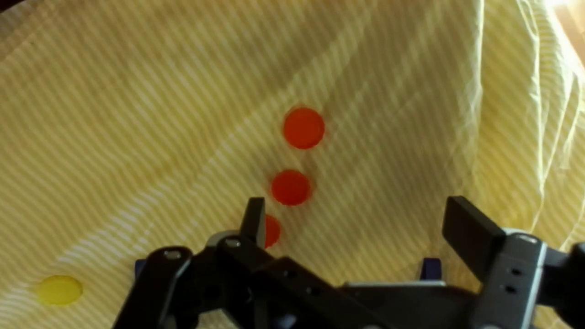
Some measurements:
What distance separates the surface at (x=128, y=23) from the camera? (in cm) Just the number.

23.1

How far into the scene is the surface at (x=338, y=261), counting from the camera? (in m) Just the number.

0.292

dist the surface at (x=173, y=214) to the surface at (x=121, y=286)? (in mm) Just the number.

83

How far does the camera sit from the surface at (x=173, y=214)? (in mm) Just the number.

272

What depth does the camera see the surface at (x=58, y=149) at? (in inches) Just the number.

9.8

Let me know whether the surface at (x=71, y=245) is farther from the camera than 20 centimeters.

yes

